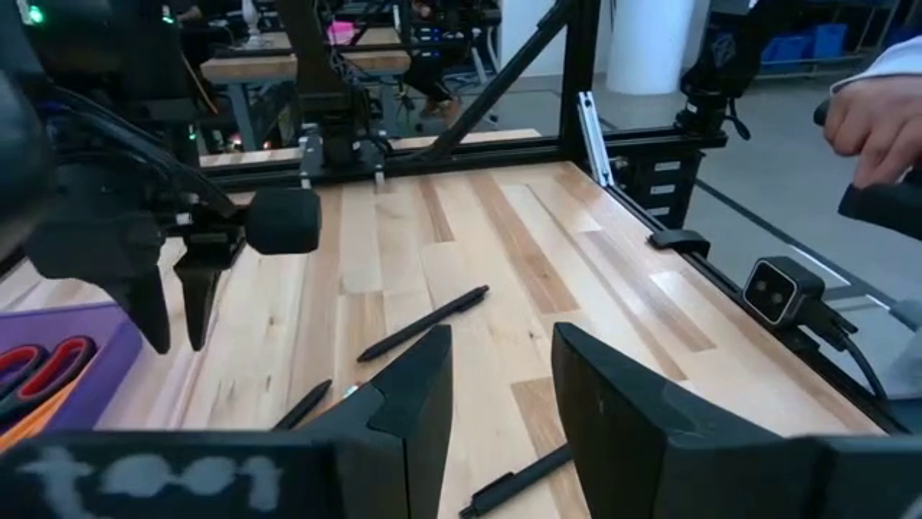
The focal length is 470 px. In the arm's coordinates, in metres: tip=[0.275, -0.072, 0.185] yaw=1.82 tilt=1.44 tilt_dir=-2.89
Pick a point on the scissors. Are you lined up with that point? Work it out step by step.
Scissors: pixel (36, 372)
Going straight down, the gripper lands: below the picture
Gap right in the picture: about -0.341 m
Gap up in the picture: about 0.188 m
Picture right, in the arm's axes = (cos(yaw), sin(yaw)) = (cos(1.82), sin(1.82)) = (-0.247, 0.969)
Picture up, in the arm's axes = (-sin(yaw), cos(yaw)) = (-0.969, -0.247)
Move = gap right * picture right + gap up * picture up = -0.341 * (-0.247, 0.969) + 0.188 * (-0.969, -0.247) = (-0.098, -0.377) m
New position = tip + move = (0.275, -0.072) + (-0.098, -0.377) = (0.177, -0.449) m
Length of the move = sqrt((-0.098)^2 + (-0.377)^2) = 0.390 m
Lined up (within 0.02 m)? 0.390 >= 0.02, so no
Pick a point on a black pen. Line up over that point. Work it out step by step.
Black pen: pixel (471, 297)
Going straight down, the gripper lands: below the picture
Gap right in the picture: about -0.006 m
Gap up in the picture: about 0.288 m
Picture right, in the arm's axes = (cos(yaw), sin(yaw)) = (cos(1.82), sin(1.82)) = (-0.247, 0.969)
Picture up, in the arm's axes = (-sin(yaw), cos(yaw)) = (-0.969, -0.247)
Move = gap right * picture right + gap up * picture up = -0.006 * (-0.247, 0.969) + 0.288 * (-0.969, -0.247) = (-0.278, -0.077) m
New position = tip + move = (0.275, -0.072) + (-0.278, -0.077) = (-0.003, -0.149) m
Length of the move = sqrt((-0.278)^2 + (-0.077)^2) = 0.288 m
Lined up already (within 0.02 m)? 0.288 >= 0.02, so no
